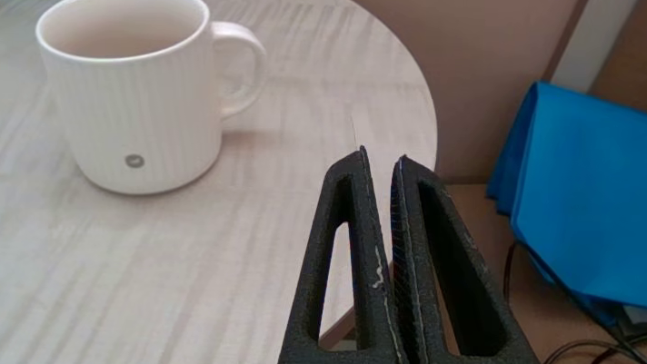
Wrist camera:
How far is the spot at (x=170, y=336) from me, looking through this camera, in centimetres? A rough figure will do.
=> I'd estimate 28 cm.
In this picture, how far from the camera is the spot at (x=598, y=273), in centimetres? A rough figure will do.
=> It's about 59 cm away.
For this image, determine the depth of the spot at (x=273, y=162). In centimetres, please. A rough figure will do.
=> 37 cm from the camera.
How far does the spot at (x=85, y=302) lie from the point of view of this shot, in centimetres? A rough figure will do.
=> Depth: 29 cm.
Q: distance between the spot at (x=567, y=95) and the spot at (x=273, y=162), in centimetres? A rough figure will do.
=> About 42 cm, straight-line.
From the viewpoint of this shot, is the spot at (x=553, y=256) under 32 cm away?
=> no
